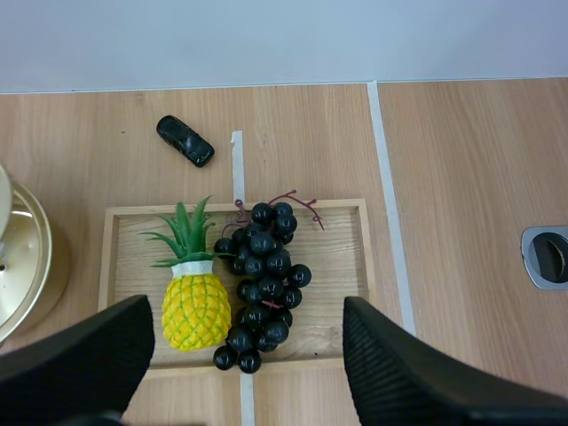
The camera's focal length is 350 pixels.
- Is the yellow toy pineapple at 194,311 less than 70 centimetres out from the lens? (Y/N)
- Y
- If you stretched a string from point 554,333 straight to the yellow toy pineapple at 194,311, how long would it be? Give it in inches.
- 14.1 inches
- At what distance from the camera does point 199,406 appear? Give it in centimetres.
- 32.0 centimetres
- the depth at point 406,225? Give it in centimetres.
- 37.2 centimetres
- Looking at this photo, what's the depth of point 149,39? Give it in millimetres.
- 329 millimetres
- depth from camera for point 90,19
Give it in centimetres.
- 30.1 centimetres
